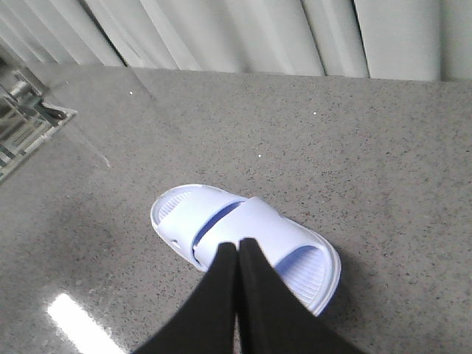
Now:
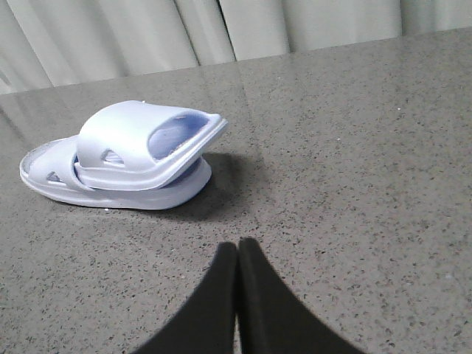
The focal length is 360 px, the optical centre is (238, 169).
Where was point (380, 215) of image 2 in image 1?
out of view
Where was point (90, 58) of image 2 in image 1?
[212, 51]
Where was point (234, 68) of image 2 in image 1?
[364, 93]
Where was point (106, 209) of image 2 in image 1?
hidden
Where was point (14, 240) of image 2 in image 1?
[147, 287]
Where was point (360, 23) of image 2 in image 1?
out of view
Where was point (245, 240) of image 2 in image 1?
on the gripper
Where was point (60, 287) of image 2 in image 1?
out of view
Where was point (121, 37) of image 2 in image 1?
[243, 36]
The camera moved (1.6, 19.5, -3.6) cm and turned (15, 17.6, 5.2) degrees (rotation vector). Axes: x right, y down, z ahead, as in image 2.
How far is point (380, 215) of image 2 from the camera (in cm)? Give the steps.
In image 1: out of view, so can't triangulate
Depth by eye ≈ 27.5 cm
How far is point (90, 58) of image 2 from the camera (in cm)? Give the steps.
In image 1: (212, 51)
Lens distortion: small
With the camera's turn undone = (212, 51) rotated by (-15, -17.6, -5.2) degrees = (92, 153)
Parallax in y = 153 − 58 = 95 px
Pixels from centre = 153 − 169 = -16 px
Depth = (focal length × move down − pixels from centre × move ahead) / parallax = (360 × 19.5 − (-16) × (-3.6)) / 95 = (7020 − 57.6) / 95 = 6962.4 / 95 = 73.3 cm
